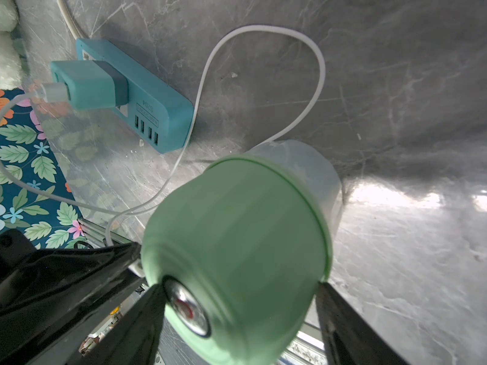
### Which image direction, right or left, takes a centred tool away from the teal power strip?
Right.

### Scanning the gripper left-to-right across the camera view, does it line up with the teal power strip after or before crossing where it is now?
Before.

